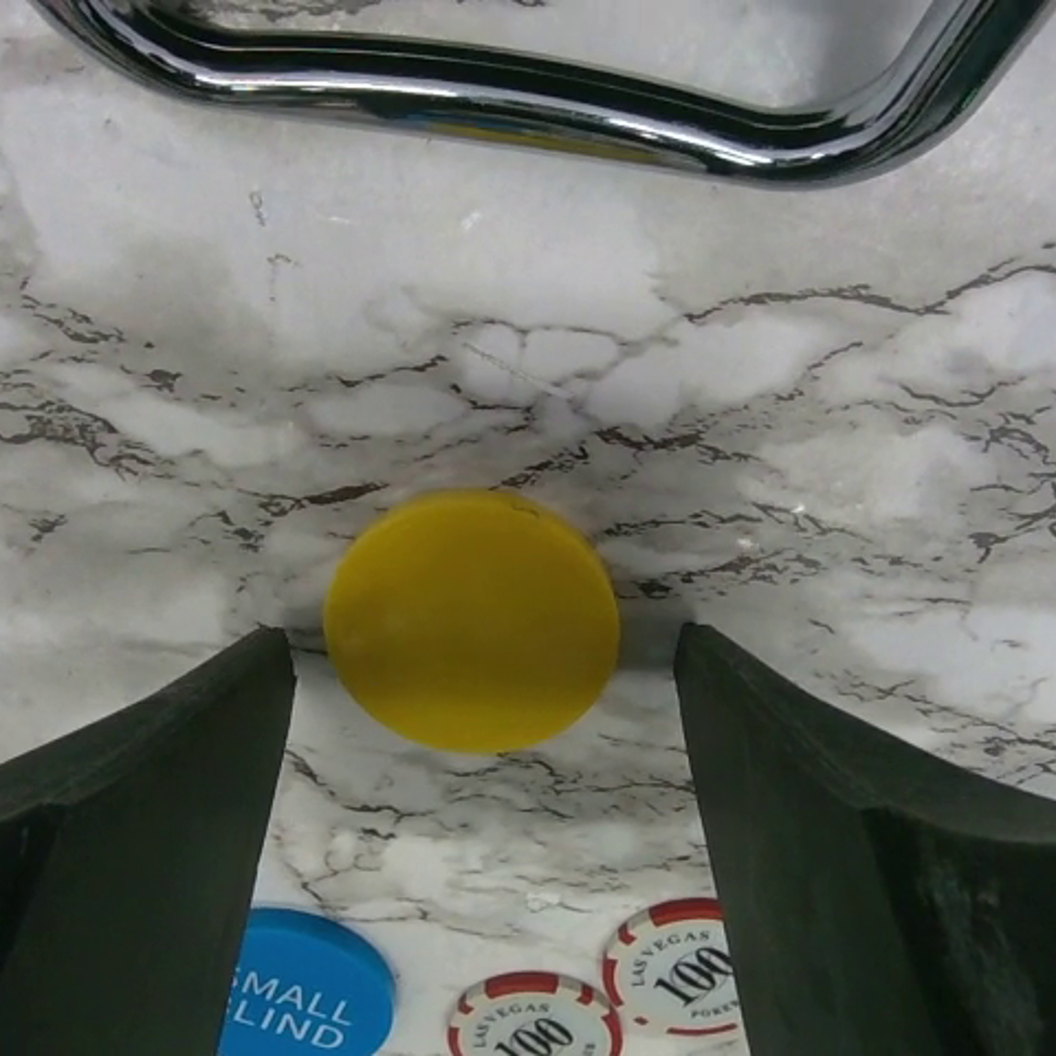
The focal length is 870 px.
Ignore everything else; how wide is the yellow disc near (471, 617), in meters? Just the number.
0.049

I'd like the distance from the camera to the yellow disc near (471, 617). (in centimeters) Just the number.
14.4

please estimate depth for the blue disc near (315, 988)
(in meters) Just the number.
0.188

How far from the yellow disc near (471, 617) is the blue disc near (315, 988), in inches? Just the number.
4.1

